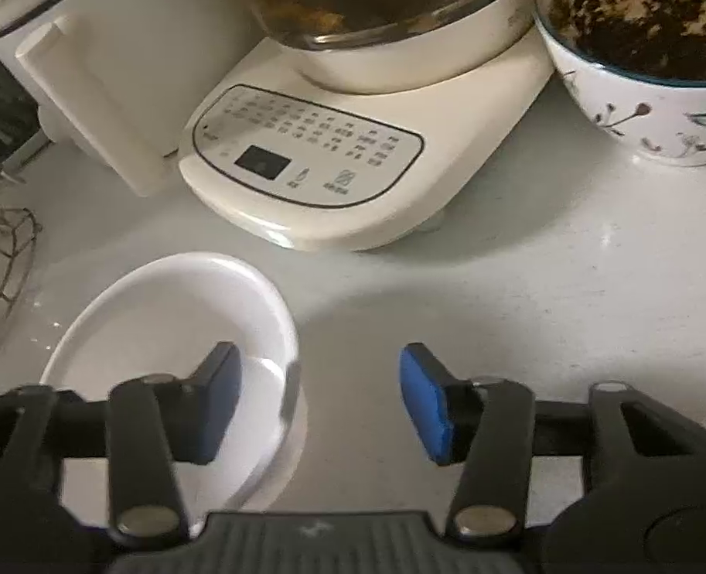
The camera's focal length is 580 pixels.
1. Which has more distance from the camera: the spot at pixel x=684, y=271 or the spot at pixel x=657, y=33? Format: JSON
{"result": "spot at pixel x=657, y=33"}
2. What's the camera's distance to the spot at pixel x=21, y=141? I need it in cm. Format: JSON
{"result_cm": 42.3}
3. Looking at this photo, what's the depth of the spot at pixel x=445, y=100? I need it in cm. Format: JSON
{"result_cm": 23.0}
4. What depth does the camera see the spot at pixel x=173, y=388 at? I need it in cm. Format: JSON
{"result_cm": 10.1}
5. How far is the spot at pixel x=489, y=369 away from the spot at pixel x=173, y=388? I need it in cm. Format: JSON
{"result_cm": 12.9}
